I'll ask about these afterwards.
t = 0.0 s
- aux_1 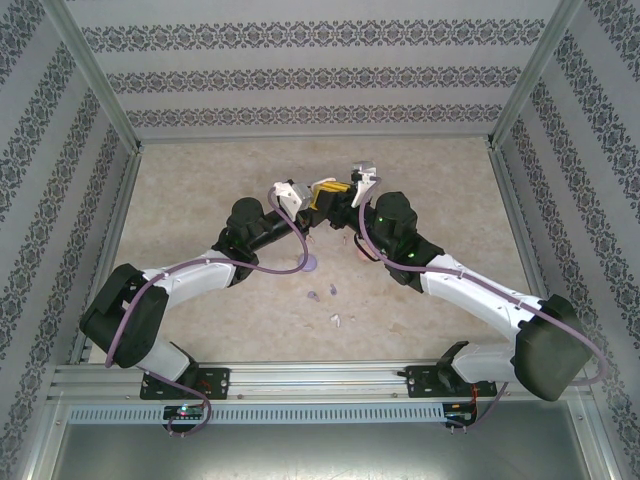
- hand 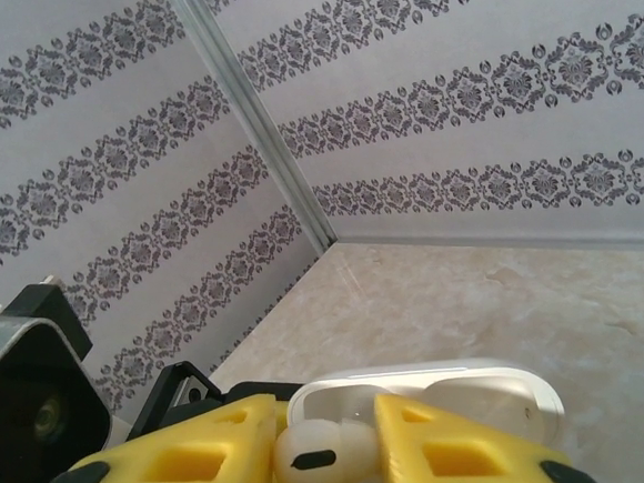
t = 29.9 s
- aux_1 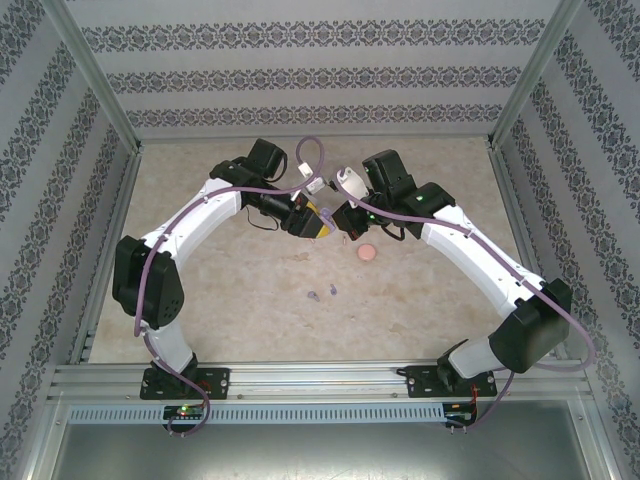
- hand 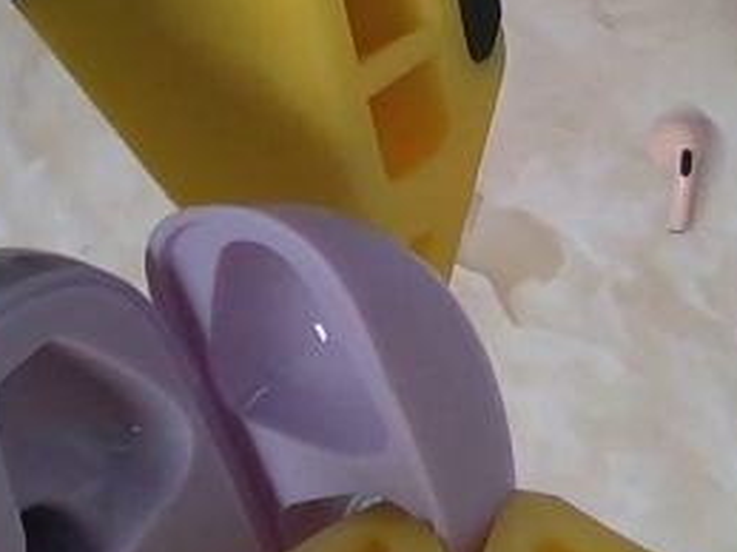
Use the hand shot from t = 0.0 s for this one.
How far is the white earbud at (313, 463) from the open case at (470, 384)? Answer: The real-world distance between the white earbud at (313, 463) and the open case at (470, 384) is approximately 1.5 inches.
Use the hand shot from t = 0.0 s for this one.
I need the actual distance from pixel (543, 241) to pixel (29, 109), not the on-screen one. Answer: A straight line from pixel (543, 241) to pixel (29, 109) would be 28.0 inches long.
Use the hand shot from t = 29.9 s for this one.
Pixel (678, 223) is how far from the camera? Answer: The estimated depth of pixel (678, 223) from the camera is 12.4 inches.
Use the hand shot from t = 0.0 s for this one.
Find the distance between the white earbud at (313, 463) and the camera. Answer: The distance from the camera to the white earbud at (313, 463) is 3.0 inches.
